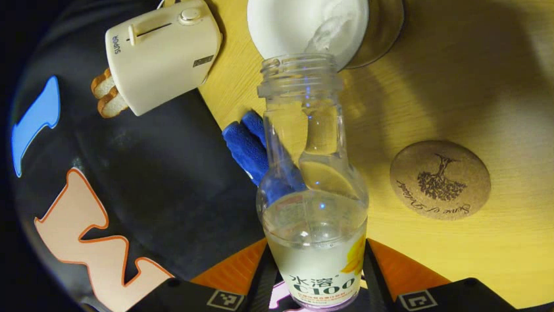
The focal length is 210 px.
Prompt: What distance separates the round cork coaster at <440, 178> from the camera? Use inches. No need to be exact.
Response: 5 inches

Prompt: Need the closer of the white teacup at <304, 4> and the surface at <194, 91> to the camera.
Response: The white teacup at <304, 4>

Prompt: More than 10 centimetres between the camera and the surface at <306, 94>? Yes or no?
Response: No

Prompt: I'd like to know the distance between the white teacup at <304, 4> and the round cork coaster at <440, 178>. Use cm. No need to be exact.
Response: 18 centimetres

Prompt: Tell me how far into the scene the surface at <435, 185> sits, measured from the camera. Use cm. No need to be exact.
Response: 13 centimetres

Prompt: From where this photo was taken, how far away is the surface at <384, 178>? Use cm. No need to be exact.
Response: 18 centimetres

